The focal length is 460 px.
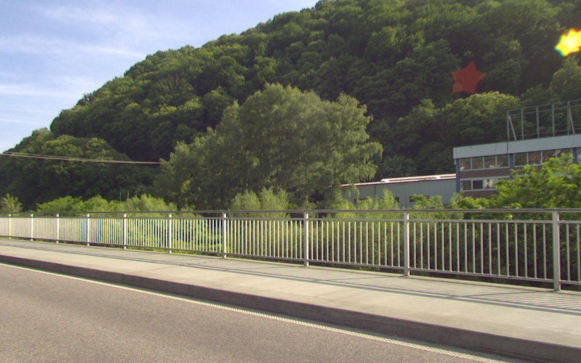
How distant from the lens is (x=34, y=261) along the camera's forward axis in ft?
39.5

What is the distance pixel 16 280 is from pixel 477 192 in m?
53.4

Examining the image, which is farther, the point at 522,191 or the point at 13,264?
the point at 522,191

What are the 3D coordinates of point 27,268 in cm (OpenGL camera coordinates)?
(-702, -225, -1197)

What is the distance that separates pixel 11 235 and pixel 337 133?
63.2 meters

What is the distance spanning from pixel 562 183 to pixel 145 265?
31.1m

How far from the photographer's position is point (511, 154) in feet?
174

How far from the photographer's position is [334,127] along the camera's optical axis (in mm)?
76955

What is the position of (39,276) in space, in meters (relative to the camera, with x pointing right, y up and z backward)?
(-5.82, -2.14, -10.40)

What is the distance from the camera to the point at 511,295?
2863 cm

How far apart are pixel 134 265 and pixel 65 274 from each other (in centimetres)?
161

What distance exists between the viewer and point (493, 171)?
5437 centimetres

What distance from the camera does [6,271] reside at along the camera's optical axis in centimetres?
1126

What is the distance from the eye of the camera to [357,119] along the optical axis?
80.0 m

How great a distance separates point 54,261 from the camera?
11887mm

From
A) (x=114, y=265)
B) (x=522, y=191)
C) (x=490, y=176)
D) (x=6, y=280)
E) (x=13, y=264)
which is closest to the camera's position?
(x=6, y=280)

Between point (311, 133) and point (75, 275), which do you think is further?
point (311, 133)

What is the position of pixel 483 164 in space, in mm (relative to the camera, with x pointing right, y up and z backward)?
(22443, 1962, -55215)

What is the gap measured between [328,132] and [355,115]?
217 inches

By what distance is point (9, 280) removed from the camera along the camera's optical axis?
32.2 feet

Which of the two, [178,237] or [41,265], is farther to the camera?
[178,237]

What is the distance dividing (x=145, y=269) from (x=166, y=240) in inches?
121

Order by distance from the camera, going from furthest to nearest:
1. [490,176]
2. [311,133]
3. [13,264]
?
[311,133], [490,176], [13,264]
